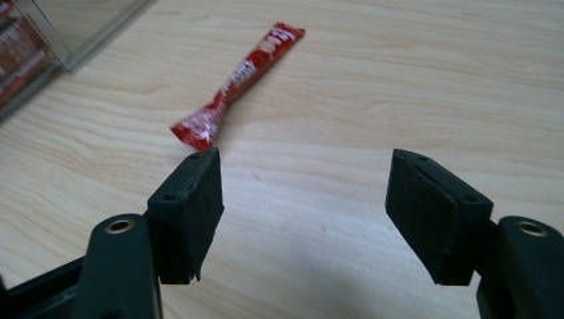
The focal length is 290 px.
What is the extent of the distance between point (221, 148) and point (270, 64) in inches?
3.28

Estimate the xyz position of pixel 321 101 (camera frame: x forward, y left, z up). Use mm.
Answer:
(196, -27, 39)

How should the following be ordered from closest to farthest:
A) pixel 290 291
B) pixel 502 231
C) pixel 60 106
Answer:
pixel 502 231 → pixel 290 291 → pixel 60 106

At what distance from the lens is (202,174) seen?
0.09 m

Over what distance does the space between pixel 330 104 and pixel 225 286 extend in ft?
0.42

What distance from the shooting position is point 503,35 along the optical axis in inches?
9.07

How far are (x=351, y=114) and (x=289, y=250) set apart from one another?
0.318 feet

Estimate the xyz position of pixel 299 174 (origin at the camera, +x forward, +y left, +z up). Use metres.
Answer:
(0.164, -0.010, -0.009)

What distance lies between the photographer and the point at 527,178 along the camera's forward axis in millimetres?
156

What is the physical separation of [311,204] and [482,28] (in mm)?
217

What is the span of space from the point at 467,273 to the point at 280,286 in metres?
0.08

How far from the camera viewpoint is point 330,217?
14.8 centimetres

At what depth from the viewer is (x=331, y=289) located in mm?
129

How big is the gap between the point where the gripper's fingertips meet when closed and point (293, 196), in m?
0.05

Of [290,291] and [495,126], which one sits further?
[495,126]

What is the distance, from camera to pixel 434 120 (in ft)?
0.60

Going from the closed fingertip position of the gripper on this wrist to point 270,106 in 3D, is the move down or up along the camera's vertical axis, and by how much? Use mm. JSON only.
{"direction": "up", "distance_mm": 42}

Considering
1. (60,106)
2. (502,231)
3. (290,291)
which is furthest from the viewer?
(60,106)

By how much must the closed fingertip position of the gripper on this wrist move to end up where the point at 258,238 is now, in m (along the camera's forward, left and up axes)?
(0.031, 0.020, -0.033)

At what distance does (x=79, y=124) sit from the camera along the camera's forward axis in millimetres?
195

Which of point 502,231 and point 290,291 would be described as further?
point 290,291

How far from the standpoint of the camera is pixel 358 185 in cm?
15.8

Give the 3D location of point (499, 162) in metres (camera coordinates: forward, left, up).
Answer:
(0.162, -0.123, -0.002)

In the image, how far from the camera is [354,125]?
183 millimetres

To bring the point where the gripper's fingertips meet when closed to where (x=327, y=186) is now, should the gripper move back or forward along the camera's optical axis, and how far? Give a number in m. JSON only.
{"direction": "forward", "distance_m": 0.046}

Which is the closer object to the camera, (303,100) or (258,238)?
(258,238)

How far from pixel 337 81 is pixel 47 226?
0.643 ft
